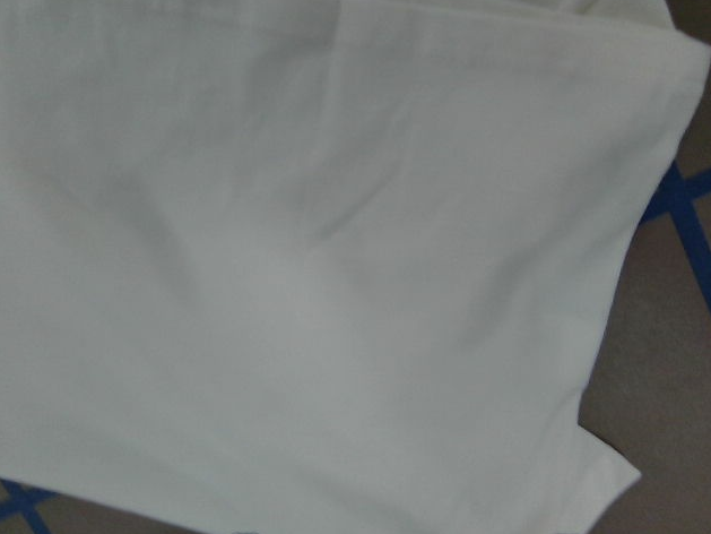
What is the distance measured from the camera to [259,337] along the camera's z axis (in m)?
0.265

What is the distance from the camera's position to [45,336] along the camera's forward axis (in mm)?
283

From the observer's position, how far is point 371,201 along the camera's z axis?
0.240 meters

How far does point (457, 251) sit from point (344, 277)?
0.055 metres

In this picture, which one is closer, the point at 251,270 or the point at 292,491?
the point at 251,270

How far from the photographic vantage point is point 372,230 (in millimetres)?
243

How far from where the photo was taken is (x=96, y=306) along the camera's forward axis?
10.81 inches

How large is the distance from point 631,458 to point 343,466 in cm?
14.3

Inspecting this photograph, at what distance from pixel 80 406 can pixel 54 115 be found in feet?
0.512

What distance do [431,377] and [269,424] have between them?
90mm

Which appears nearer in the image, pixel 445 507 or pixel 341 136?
pixel 341 136

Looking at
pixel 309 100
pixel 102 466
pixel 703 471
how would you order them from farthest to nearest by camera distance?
pixel 102 466 → pixel 703 471 → pixel 309 100

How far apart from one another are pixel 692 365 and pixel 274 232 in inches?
8.02

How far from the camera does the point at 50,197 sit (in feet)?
0.854

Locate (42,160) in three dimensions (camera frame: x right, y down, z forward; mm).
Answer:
(-154, -53, 258)

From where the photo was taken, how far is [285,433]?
278mm

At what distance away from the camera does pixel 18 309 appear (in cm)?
28.0

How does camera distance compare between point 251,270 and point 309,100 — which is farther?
point 251,270

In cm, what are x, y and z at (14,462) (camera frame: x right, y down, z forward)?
(-19.9, 11.4, 30.6)

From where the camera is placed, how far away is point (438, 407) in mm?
261

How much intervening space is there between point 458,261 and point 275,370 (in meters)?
0.109

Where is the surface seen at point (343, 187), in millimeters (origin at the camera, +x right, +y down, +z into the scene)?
(-6, -36, 238)

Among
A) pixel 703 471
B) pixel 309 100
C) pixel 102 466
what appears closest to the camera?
pixel 309 100
